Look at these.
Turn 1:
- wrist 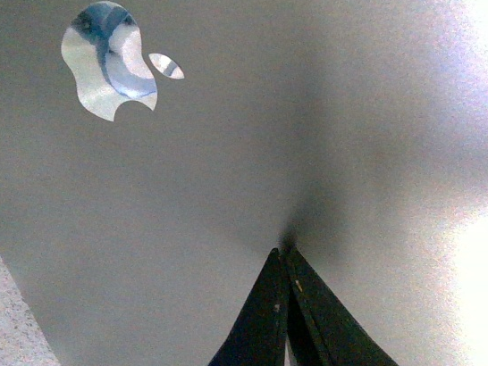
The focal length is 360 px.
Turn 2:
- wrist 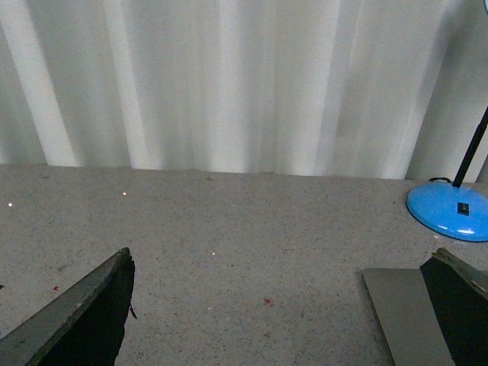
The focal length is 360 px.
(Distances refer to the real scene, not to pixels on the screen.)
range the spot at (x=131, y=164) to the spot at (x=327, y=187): 351 millimeters
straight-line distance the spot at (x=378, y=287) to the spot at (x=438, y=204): 205 millimeters
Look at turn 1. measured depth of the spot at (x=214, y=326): 128 millimeters
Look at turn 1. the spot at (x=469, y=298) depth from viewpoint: 88 millimeters
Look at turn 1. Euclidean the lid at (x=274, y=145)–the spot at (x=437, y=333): 68 millimeters
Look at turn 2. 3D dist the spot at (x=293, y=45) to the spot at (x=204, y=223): 294 millimeters
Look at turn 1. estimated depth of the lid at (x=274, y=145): 88 millimeters
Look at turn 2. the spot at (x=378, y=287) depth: 408 millimeters
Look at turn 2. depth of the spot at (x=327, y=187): 606 millimeters
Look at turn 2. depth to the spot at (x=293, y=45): 530 millimeters
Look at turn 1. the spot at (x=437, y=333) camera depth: 95 millimeters
